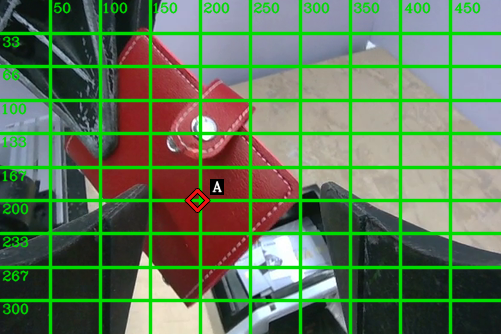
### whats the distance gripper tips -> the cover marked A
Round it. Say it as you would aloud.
two centimetres

